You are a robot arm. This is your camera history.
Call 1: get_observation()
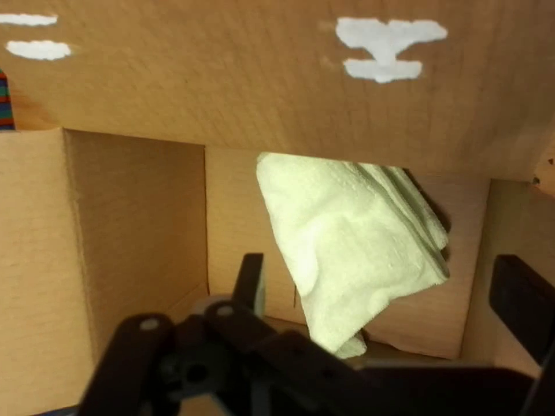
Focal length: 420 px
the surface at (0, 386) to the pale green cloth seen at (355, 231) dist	29.5 cm
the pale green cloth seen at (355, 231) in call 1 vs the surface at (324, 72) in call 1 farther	The pale green cloth seen at (355, 231) in call 1
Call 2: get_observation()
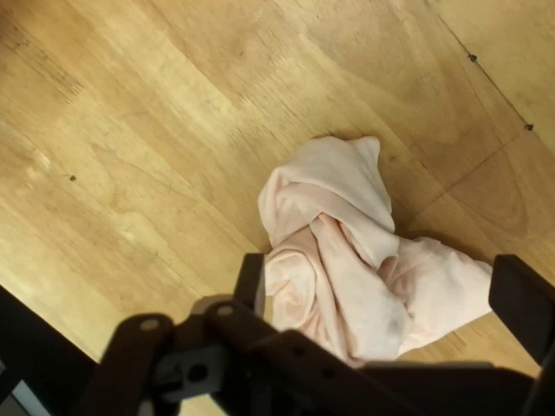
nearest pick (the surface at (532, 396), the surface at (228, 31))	The surface at (532, 396)
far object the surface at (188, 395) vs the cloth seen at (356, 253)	The cloth seen at (356, 253)
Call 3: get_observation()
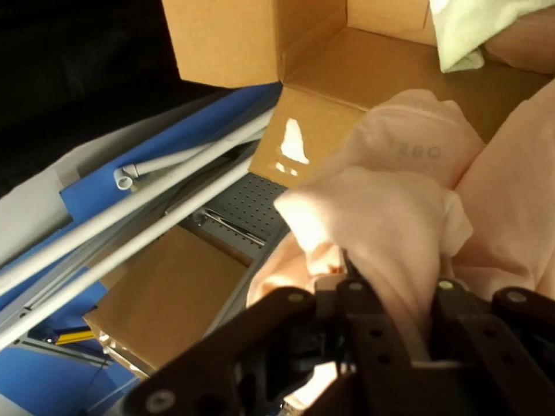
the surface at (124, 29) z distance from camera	72.2 cm
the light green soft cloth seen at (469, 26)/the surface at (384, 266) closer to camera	The surface at (384, 266)
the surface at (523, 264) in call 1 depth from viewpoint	14.0 cm
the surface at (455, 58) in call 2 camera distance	29.6 cm
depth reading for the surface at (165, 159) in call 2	36.6 cm
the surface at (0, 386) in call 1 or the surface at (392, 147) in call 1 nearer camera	The surface at (392, 147) in call 1
